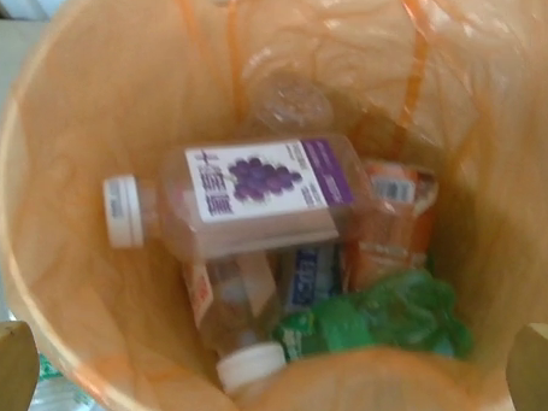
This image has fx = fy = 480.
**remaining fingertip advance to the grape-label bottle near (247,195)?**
0.168 meters.

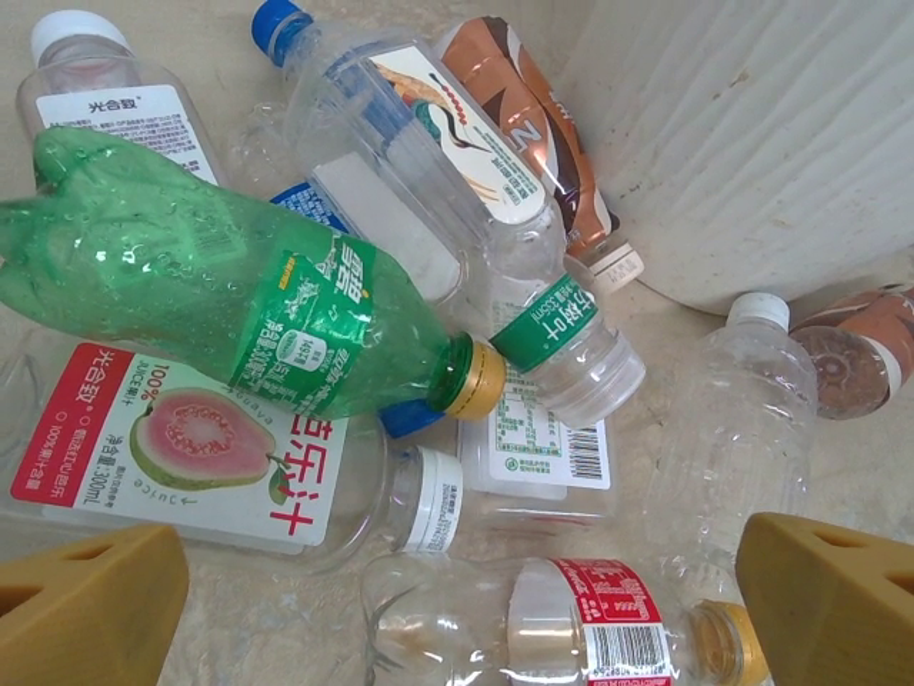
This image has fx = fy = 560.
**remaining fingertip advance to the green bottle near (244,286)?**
0.079 meters.

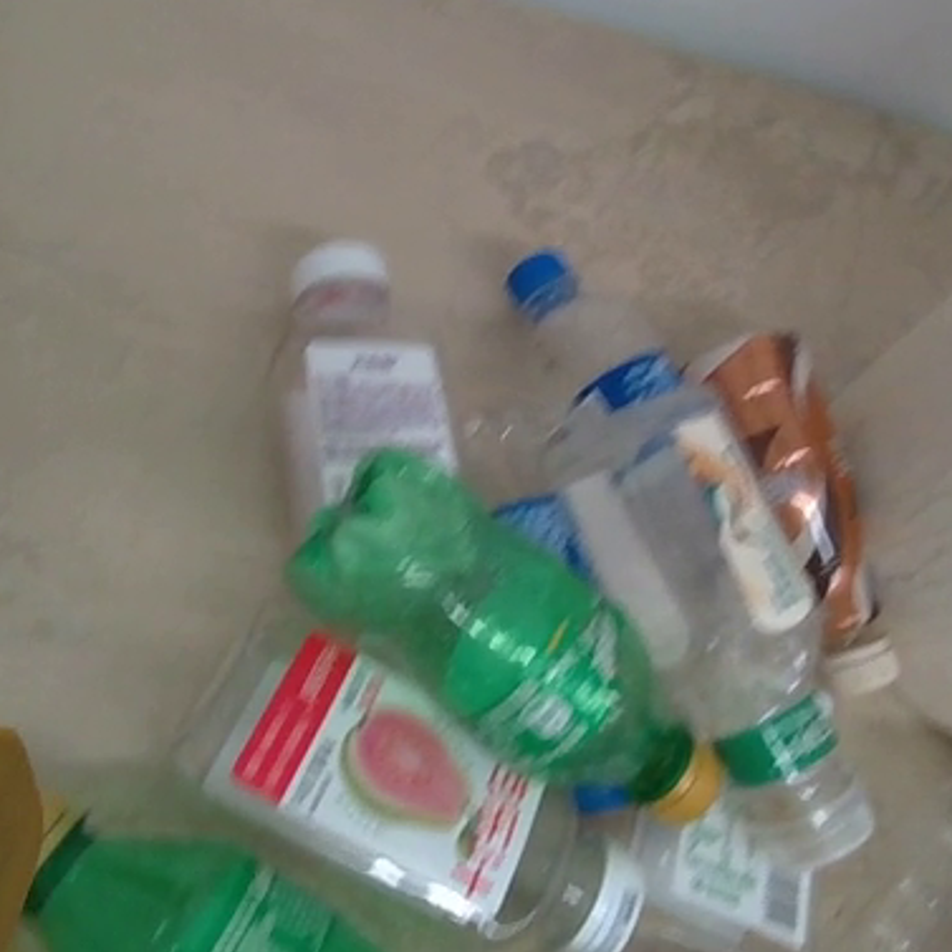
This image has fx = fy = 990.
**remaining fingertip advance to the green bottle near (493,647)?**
0.159 meters.

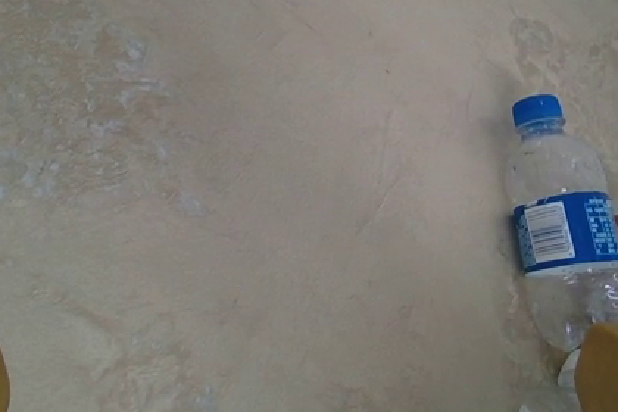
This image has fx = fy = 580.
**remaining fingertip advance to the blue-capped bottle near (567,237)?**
0.205 meters.

